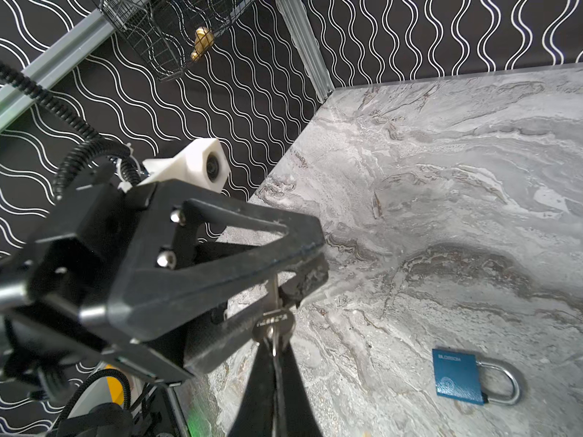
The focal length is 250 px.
**Question:** quick check: the spot at <500, 283> or the spot at <496, 100> closer to cam?
**Answer:** The spot at <500, 283>

**Question:** In this picture, how far from the camera is the spot at <154, 364>? In cm, please.
**Answer:** Roughly 10.3 cm

**Question:** how far away is the spot at <506, 249> from the camera in this shot
In cm, please.
**Answer:** Roughly 29.0 cm

**Question:** How far away from the viewer does the spot at <380, 172> sit? In cm, please.
**Answer:** Roughly 43.5 cm

**Question:** Can you see whether the spot at <342, 337> or the spot at <220, 88> is farther from the camera?
**Answer:** The spot at <220, 88>

